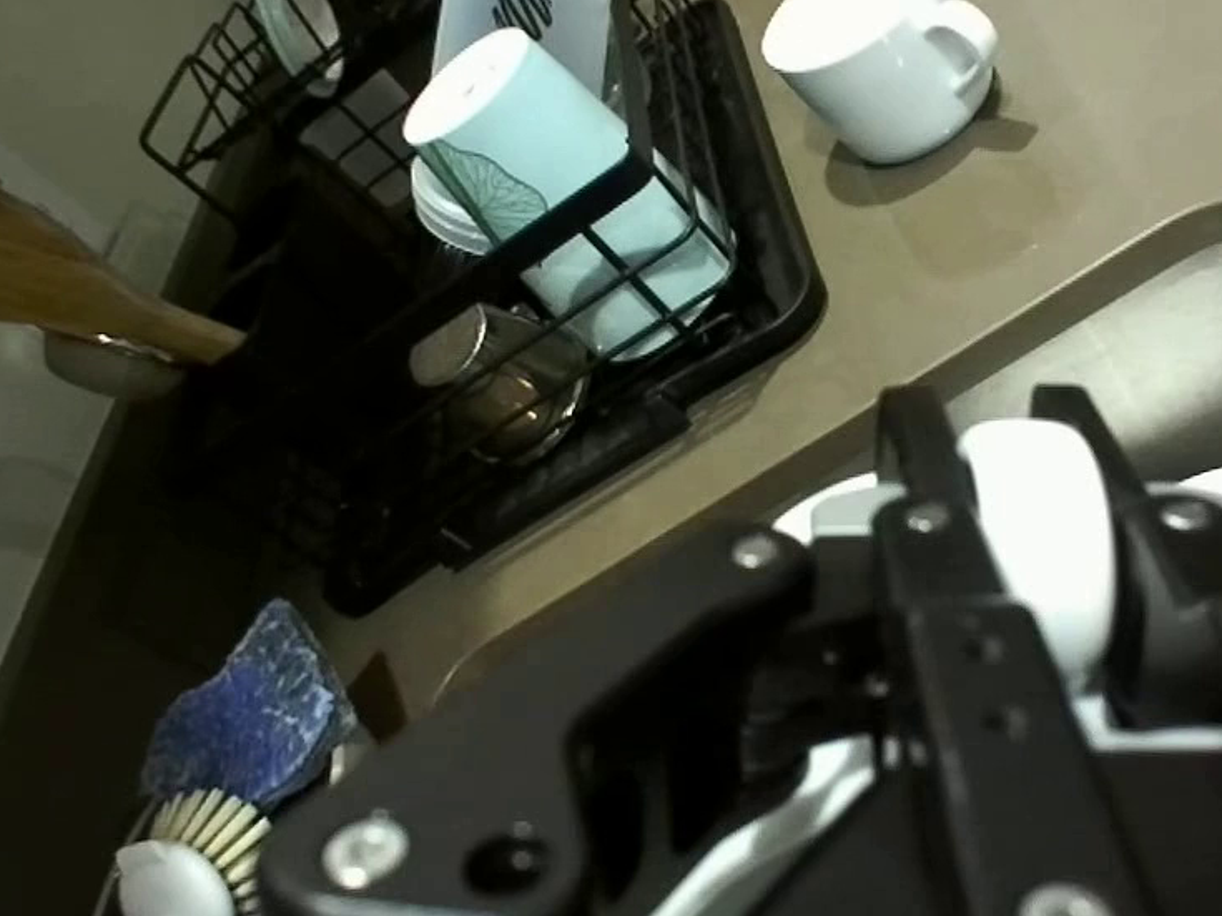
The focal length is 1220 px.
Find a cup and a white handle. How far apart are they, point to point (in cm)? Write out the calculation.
Cup: at (880, 45), depth ≈ 51.1 cm
White handle: at (961, 29), depth ≈ 50.6 cm
Gap across the image ≈ 3.4 cm
Depth gap = 51.1 − 50.6 = 0.5 cm
Distance = √(gap across the image² + depth gap²) = √(3.4² + 0.5²) = 3.4 cm
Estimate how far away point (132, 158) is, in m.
0.80
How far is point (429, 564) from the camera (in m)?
0.57
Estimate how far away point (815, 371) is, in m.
0.51
